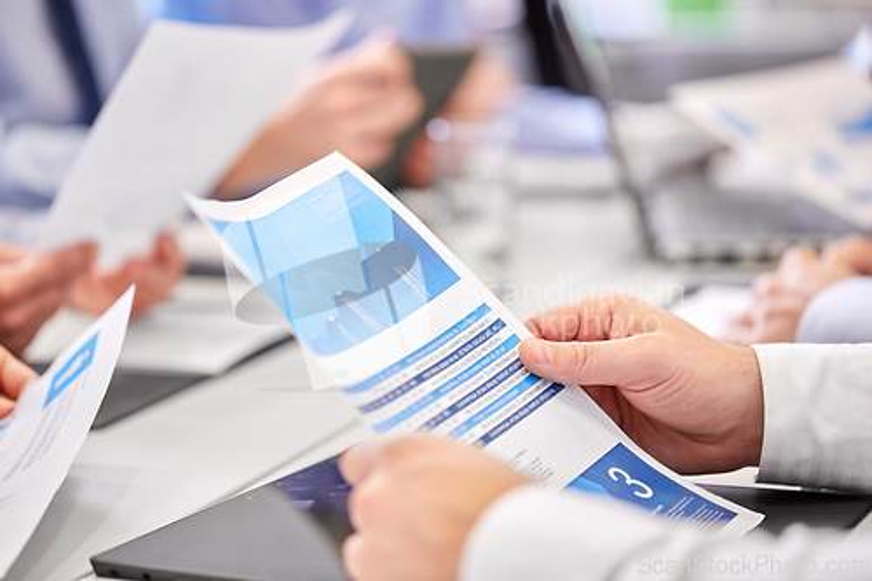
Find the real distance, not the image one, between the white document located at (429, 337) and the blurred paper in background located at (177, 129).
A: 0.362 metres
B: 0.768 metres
A
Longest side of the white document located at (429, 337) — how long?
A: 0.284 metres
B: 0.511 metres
A
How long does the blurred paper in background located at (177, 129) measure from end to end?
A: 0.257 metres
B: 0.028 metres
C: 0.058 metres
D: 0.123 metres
A
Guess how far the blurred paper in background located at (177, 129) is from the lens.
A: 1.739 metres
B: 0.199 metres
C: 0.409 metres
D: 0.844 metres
D
